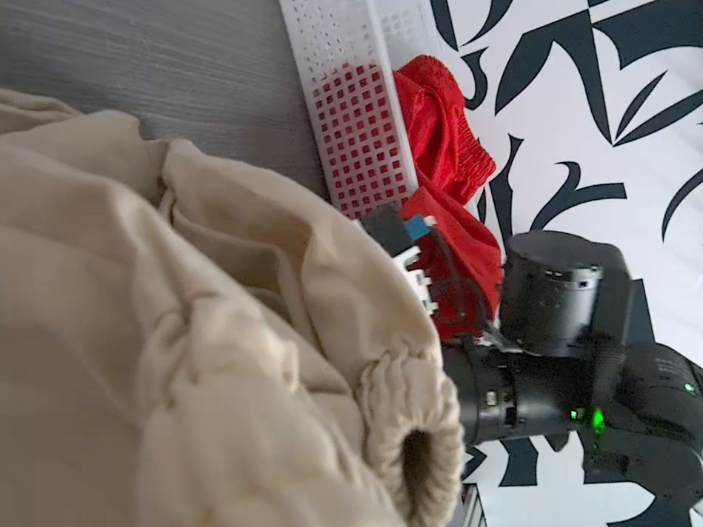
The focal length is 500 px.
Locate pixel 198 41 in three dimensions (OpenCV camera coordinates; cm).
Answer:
(-11.2, -15.4, 38.0)

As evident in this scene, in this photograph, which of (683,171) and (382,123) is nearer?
(382,123)

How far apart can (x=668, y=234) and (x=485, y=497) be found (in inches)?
17.80

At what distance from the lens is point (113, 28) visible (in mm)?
309

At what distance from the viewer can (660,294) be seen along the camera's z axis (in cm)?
60.9

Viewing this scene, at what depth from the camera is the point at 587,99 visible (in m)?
0.62

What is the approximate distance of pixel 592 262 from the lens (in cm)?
26.0

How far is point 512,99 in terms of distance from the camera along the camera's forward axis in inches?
25.74

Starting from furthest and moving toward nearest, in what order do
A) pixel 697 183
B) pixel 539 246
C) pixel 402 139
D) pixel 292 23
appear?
pixel 697 183, pixel 292 23, pixel 402 139, pixel 539 246

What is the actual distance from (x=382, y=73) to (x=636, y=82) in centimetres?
36.6

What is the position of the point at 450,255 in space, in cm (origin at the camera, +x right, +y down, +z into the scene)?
(7.9, -0.6, 38.9)

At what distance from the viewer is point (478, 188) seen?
0.63 m

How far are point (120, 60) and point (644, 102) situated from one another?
1.899 feet

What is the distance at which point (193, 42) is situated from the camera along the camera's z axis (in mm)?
376

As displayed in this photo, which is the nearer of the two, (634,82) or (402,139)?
(402,139)

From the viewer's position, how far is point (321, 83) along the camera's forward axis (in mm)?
481

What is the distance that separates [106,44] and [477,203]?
1.670 ft

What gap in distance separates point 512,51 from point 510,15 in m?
0.04

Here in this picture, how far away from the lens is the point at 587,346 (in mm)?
274

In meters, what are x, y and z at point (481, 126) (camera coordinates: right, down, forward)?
(0.181, -0.176, 0.674)

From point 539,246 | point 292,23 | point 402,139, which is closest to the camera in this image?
point 539,246

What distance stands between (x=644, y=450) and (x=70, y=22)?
0.38 m

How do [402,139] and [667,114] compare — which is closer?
[402,139]
